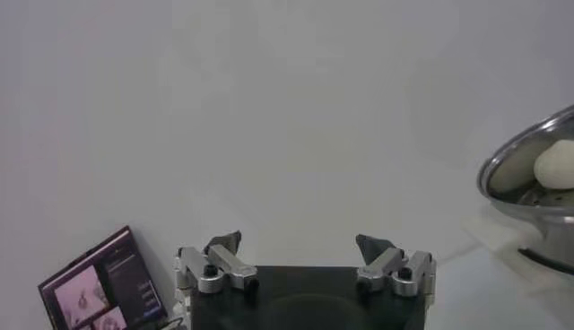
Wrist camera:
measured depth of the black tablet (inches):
30.4
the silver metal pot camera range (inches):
16.2
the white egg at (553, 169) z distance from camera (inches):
14.9
